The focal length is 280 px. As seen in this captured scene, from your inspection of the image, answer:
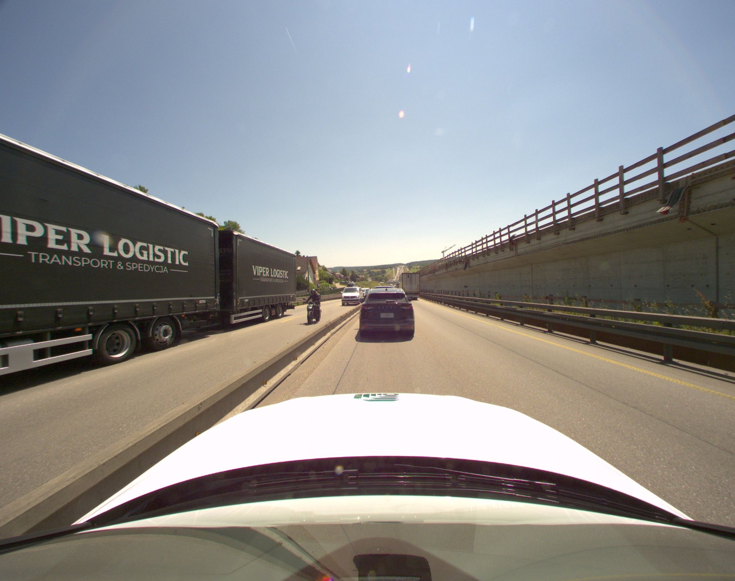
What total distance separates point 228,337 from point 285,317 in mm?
7347

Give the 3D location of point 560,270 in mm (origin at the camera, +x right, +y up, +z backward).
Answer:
(10518, 1037, -15370)

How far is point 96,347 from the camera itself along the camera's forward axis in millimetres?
5696

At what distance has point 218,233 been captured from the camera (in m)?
10.1

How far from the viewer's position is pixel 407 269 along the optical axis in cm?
3980

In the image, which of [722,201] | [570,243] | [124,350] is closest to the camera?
[124,350]

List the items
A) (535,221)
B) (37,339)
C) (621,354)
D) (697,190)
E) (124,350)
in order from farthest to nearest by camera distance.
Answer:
(535,221), (697,190), (124,350), (621,354), (37,339)

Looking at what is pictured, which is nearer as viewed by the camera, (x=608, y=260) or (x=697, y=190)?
(x=697, y=190)

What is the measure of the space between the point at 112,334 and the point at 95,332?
0.36m

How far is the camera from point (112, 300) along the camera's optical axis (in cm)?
597

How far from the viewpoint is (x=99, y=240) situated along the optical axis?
5740mm

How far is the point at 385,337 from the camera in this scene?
888cm

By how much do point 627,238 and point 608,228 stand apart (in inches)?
27.9

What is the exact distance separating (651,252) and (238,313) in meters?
16.6

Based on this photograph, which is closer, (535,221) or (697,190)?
(697,190)

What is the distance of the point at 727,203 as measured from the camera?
23.4 ft

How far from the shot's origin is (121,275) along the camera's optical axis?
6263mm

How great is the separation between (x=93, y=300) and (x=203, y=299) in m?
3.41

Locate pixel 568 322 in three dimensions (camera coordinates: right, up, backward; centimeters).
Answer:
(588, -98, -826)

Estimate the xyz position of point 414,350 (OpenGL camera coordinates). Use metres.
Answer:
(1.05, -1.51, -6.82)

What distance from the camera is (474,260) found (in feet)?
87.3

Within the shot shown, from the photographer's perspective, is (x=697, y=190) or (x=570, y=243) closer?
(x=697, y=190)

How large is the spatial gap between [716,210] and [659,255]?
9.48 feet
